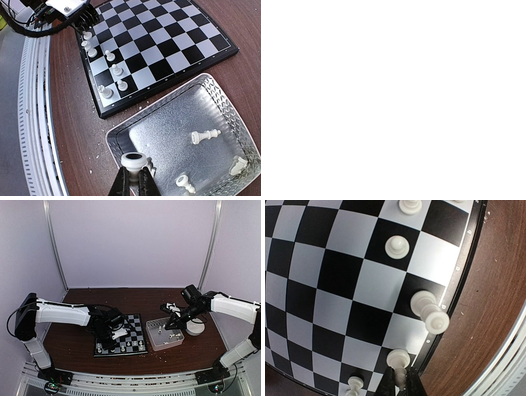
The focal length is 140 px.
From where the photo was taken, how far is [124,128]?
22.6 centimetres

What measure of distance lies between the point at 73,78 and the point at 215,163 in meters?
0.308

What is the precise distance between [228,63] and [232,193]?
0.710ft

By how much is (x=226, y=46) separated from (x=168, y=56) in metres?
0.115

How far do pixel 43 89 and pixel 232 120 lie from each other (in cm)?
38.7

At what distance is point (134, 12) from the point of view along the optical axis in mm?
277

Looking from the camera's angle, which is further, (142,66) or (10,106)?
(10,106)

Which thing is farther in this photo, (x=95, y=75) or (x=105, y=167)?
(x=95, y=75)

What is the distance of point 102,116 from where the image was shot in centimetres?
23.4

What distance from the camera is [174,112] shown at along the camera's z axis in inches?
8.61

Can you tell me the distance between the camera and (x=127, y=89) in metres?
0.234

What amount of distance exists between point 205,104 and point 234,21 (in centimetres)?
21.8

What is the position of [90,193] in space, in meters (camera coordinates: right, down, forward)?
(-0.072, 0.173, 0.217)

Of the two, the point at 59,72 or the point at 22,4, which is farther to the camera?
the point at 22,4

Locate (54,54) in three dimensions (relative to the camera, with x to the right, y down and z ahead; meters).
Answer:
(-0.193, -0.109, 0.324)

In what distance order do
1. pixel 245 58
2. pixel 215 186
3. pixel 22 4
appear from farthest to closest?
1. pixel 22 4
2. pixel 245 58
3. pixel 215 186

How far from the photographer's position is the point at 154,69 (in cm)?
23.2

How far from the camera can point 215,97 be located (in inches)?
7.83

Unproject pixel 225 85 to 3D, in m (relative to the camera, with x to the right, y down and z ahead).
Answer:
(0.164, -0.021, 0.211)

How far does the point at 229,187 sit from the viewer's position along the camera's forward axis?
151 millimetres

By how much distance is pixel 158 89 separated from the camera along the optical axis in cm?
22.4

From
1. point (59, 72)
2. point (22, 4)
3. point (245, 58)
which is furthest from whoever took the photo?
point (22, 4)

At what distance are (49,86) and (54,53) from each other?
0.094 metres
